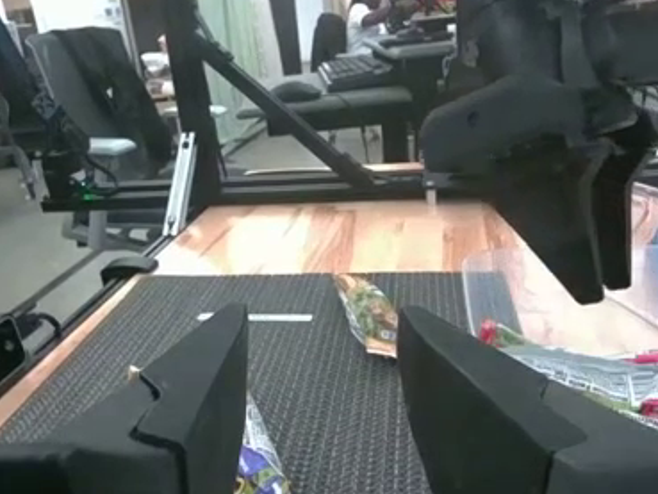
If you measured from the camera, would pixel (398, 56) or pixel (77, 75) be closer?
pixel (398, 56)
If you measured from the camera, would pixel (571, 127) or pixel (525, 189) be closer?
pixel (571, 127)
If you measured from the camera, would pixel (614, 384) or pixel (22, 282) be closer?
pixel (614, 384)
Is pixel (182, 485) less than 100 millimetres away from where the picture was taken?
yes
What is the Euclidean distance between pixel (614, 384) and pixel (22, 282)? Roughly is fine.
2989 millimetres
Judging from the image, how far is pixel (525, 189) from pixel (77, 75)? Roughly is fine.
2016 millimetres
